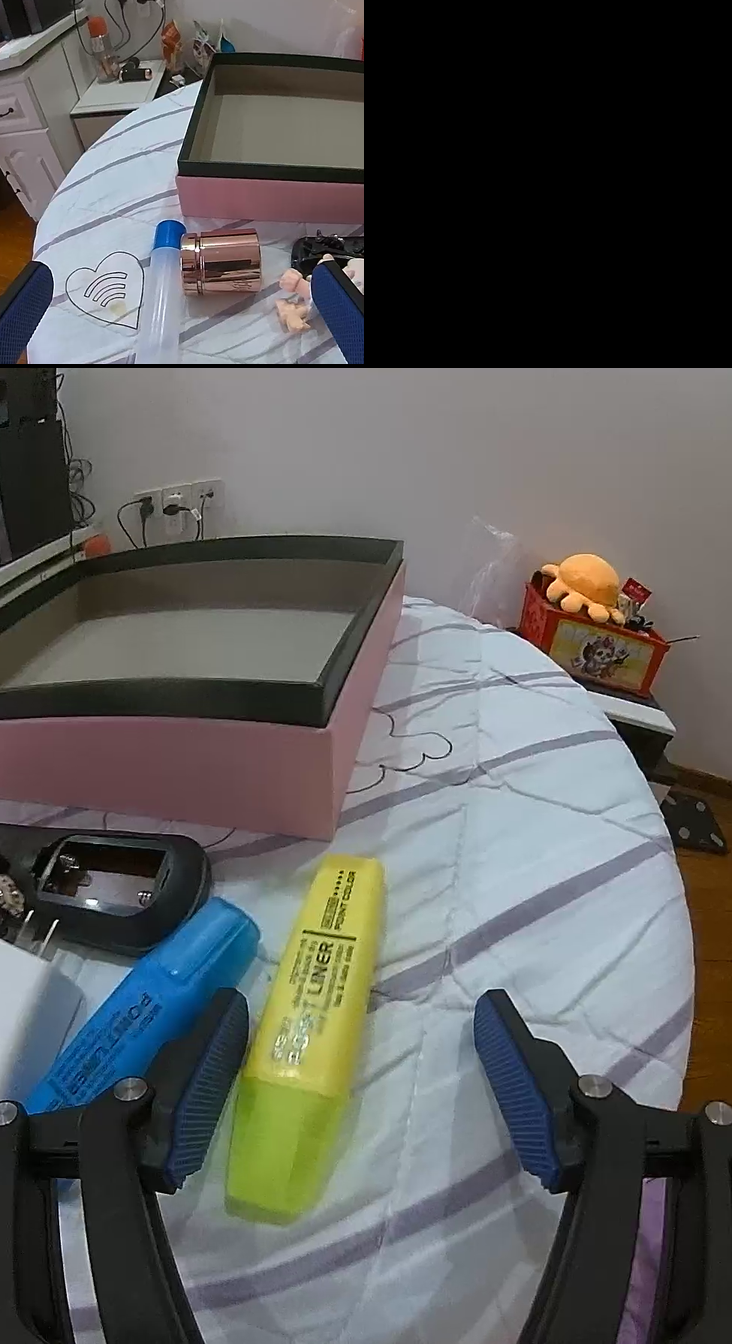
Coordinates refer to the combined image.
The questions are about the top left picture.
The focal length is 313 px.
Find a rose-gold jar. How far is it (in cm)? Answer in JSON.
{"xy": [221, 262], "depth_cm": 19.3}
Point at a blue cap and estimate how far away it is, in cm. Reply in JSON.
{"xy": [169, 234], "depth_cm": 23.4}
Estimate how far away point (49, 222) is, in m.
0.286
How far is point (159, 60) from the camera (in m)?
1.246
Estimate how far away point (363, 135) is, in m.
0.323
